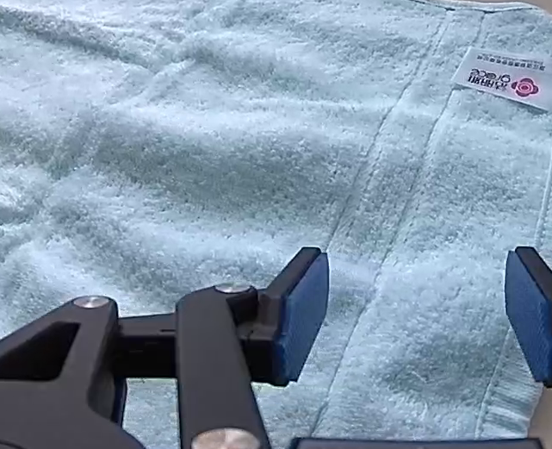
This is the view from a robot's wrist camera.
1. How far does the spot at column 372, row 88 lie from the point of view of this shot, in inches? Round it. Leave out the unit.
11
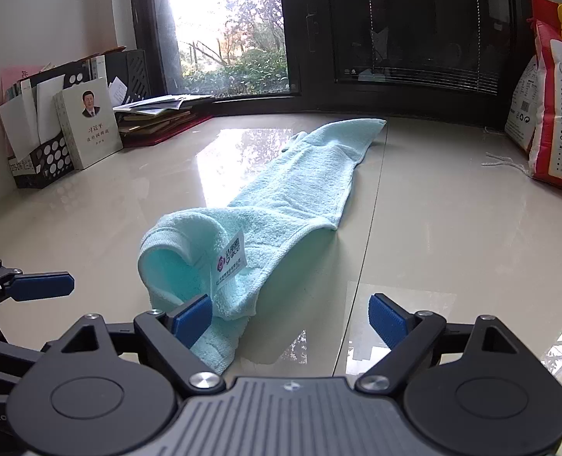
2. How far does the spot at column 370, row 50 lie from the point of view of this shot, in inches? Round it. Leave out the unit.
26
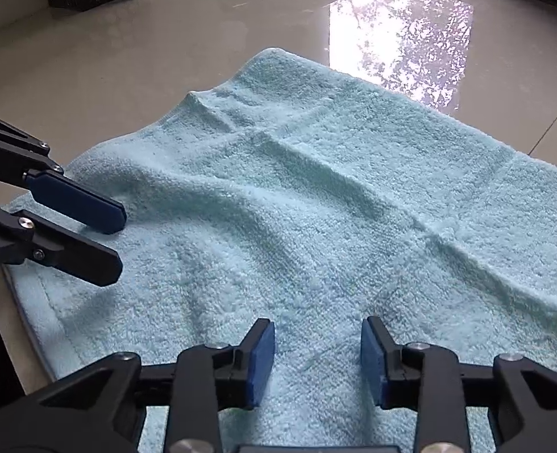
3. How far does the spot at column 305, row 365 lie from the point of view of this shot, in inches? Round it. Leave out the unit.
6
